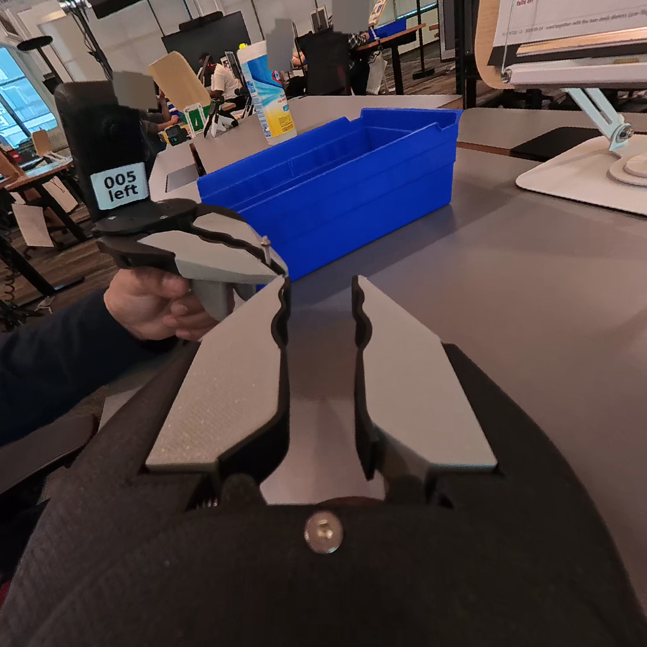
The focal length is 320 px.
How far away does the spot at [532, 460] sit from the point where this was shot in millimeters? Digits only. 66
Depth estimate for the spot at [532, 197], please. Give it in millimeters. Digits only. 362
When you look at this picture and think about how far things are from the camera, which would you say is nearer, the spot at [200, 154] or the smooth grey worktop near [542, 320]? smooth grey worktop near [542, 320]
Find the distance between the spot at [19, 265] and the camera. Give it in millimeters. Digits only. 2405
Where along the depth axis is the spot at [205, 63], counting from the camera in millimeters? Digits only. 3856
